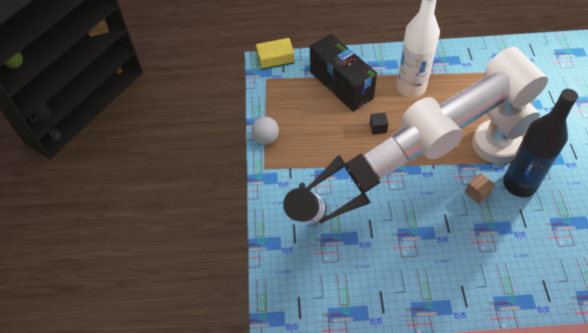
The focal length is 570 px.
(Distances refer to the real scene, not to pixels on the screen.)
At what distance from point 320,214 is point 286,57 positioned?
55.2 centimetres

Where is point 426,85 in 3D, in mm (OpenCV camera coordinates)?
(329, -201, 1421)

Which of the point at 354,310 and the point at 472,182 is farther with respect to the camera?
the point at 472,182

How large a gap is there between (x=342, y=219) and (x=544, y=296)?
43.2 cm

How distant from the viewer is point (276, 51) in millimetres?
1483

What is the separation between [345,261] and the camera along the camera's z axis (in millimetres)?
1193

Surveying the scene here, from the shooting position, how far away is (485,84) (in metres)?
1.097

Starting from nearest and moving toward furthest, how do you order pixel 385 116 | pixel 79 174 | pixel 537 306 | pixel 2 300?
pixel 537 306
pixel 385 116
pixel 2 300
pixel 79 174

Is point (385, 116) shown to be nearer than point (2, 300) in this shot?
Yes

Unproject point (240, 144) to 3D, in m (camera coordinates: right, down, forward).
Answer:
(-0.237, -0.096, 2.513)

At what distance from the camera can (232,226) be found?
2.287 meters

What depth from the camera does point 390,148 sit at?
3.581ft

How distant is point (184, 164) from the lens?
246.4 cm

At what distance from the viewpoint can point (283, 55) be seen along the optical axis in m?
1.478

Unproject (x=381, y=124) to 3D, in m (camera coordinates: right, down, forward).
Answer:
(0.207, -0.099, 1.345)

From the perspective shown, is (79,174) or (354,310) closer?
(354,310)

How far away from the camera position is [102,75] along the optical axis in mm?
2571

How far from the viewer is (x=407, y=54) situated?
1332 millimetres

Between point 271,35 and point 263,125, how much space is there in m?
1.674

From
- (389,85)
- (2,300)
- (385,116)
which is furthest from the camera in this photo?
(2,300)

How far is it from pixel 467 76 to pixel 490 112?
0.847ft

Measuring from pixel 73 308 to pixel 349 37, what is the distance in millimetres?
1767

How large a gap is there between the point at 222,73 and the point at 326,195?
1610 millimetres
